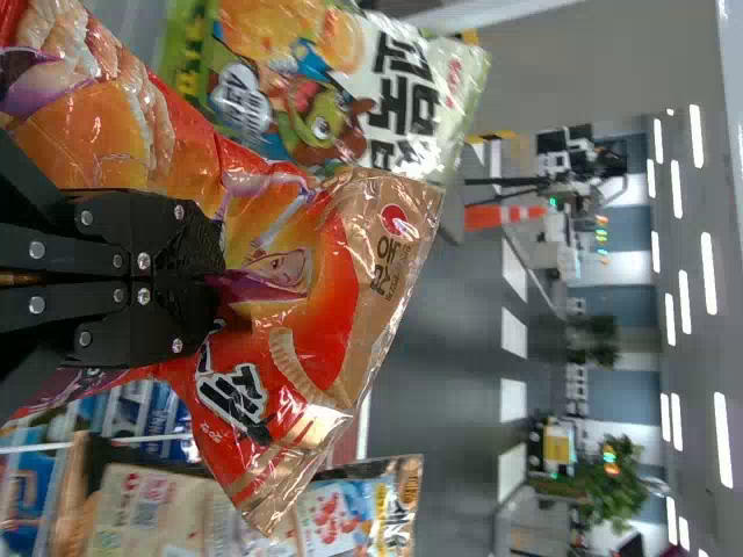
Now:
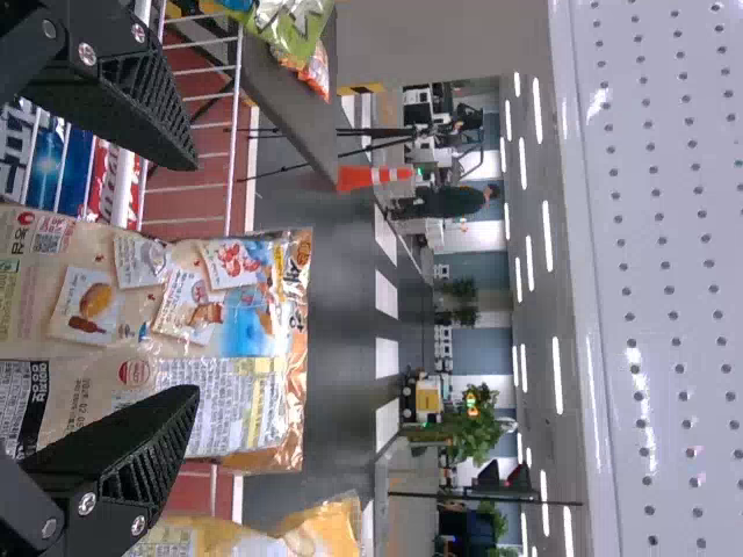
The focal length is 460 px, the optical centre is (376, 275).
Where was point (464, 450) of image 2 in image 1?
[601, 513]
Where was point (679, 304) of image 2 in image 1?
out of view
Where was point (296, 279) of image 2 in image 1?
[402, 520]
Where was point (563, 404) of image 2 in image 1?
[732, 478]
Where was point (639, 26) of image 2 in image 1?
out of view
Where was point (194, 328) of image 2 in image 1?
out of view
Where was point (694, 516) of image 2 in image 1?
out of view
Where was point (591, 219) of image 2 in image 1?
out of view
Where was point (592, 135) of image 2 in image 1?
out of view
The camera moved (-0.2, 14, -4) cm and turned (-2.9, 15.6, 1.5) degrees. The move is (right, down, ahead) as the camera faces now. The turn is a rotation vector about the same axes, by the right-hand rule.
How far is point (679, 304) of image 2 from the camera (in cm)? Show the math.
In image 1: out of view, so can't triangulate
Depth ≈ 27.7 cm
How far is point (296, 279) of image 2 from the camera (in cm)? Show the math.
In image 1: (402, 520)
Lens distortion: small
With the camera's turn undone = (402, 520) rotated by (2.9, -15.6, -1.5) degrees = (282, 496)
Shift in y = 496 - 279 = 217 px
Pixels from centre = 496 - 275 = 221 px
Depth = (focal length · move down - pixels from centre · move ahead) / shift = (460 · 14 - 221 · (-4)) / 217 = (6440 - (-884)) / 217 = 7324 / 217 = 33.8 cm
